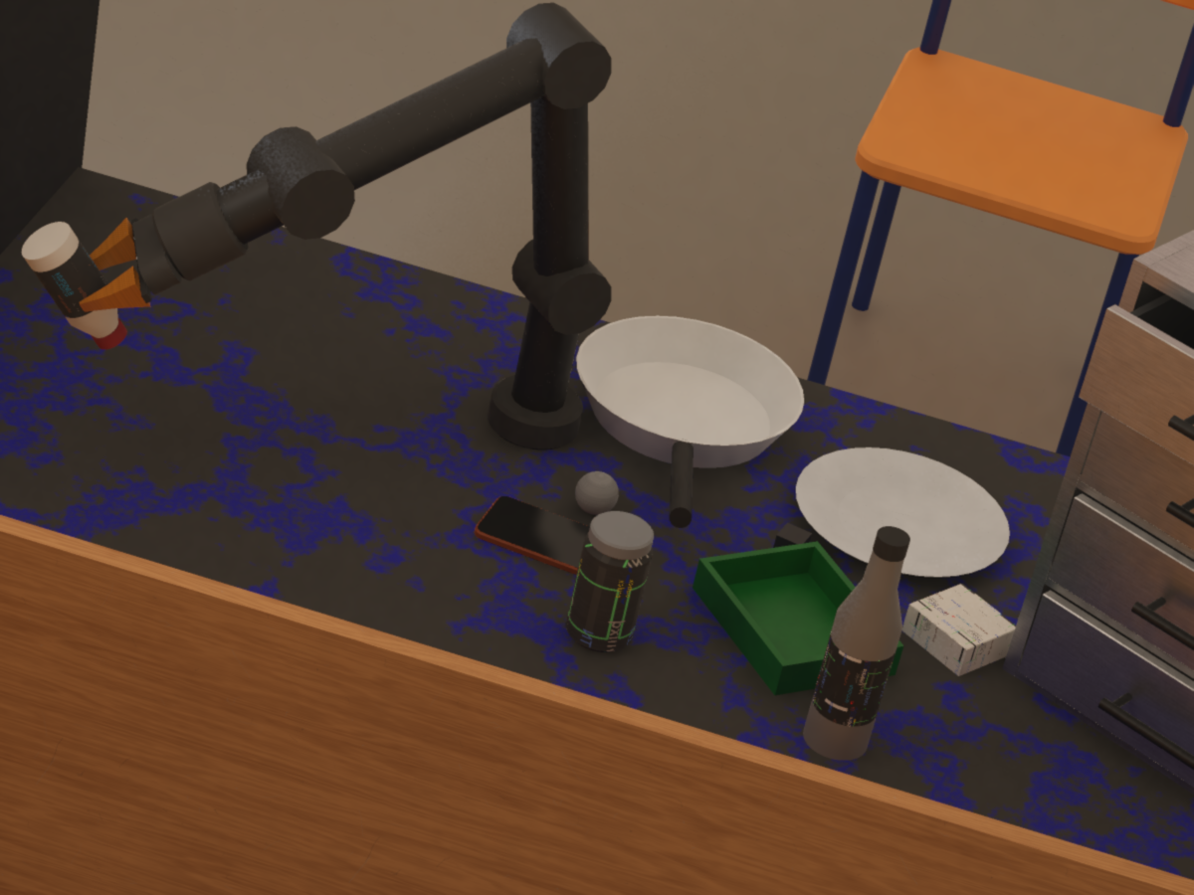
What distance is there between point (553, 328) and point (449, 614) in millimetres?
335

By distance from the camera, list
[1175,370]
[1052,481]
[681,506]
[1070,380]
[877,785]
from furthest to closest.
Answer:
[1070,380] > [1052,481] > [681,506] > [1175,370] > [877,785]

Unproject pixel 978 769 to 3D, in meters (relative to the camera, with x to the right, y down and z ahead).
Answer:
(0.349, 0.294, 2.902)

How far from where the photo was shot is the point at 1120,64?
599.2 cm

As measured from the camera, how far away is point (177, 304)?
3306 mm

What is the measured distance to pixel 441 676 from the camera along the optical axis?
2499 millimetres

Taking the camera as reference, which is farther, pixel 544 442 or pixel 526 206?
pixel 526 206

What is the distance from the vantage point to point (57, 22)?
129.29 inches

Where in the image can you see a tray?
(778, 609)

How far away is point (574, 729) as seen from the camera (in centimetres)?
249.3

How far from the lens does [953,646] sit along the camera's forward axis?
301.0cm

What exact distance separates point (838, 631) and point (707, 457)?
43.7cm

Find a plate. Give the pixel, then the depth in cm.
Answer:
(906, 500), 324.4 cm

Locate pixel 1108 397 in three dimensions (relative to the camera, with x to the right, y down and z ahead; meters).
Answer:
(0.447, -0.044, 2.770)

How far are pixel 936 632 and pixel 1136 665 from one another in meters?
0.206

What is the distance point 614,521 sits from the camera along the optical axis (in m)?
2.906

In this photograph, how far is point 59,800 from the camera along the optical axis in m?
2.666

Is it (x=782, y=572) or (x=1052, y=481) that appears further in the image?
(x=1052, y=481)

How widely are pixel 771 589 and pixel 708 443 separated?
24.5cm
